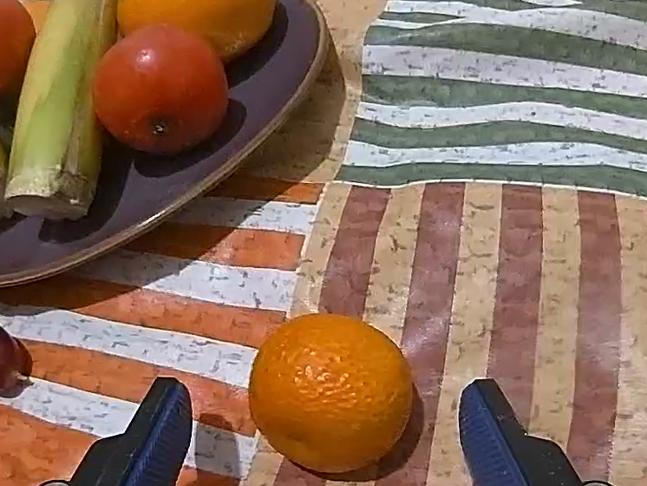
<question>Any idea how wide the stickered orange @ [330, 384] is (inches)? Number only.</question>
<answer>1.4</answer>
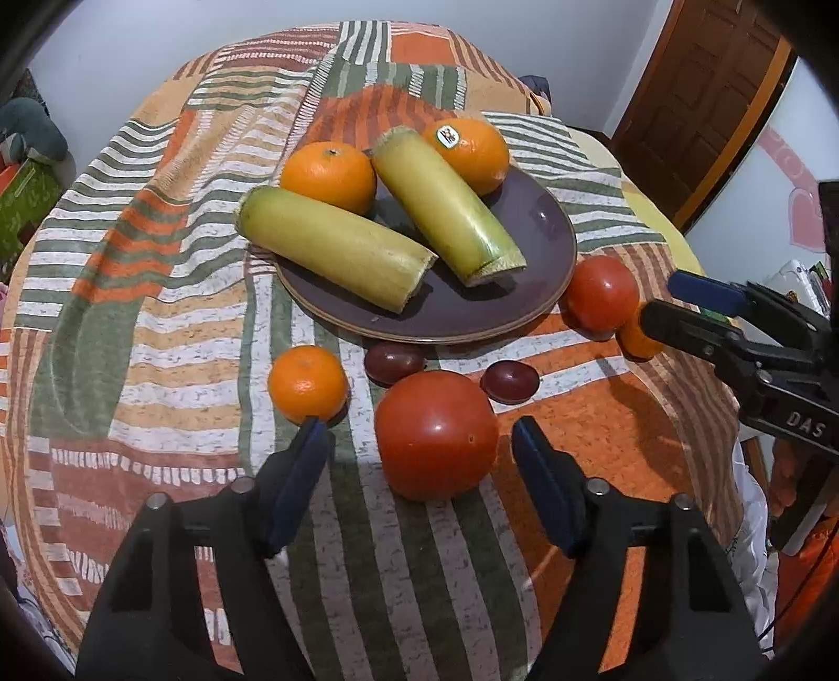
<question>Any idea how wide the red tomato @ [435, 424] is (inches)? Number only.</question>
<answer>1.6</answer>
